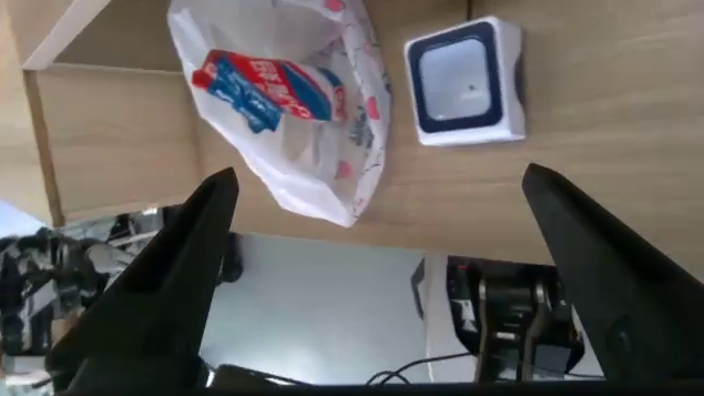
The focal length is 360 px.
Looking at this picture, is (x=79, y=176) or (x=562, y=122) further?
(x=79, y=176)

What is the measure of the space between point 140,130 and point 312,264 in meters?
1.07

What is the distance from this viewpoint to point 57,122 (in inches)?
23.63

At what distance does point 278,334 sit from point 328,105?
1.66 m

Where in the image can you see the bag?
(318, 165)

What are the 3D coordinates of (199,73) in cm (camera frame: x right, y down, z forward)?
(-18.0, -14.7, 42.7)

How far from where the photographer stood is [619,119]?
0.31 m

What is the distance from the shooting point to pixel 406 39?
419 mm

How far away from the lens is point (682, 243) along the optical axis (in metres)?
0.29

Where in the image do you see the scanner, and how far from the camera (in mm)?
(462, 82), 329 mm

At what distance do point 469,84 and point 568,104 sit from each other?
92 millimetres

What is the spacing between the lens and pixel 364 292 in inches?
58.09

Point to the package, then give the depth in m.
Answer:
[268, 88], 0.431 m

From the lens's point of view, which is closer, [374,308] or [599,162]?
[599,162]

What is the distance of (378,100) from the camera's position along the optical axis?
1.427 feet

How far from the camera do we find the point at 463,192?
1.321ft

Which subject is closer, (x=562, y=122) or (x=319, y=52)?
(x=562, y=122)

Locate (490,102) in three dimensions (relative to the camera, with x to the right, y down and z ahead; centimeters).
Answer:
(12.3, -8.5, 32.2)

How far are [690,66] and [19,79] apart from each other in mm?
837

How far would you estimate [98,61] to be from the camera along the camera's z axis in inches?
23.78
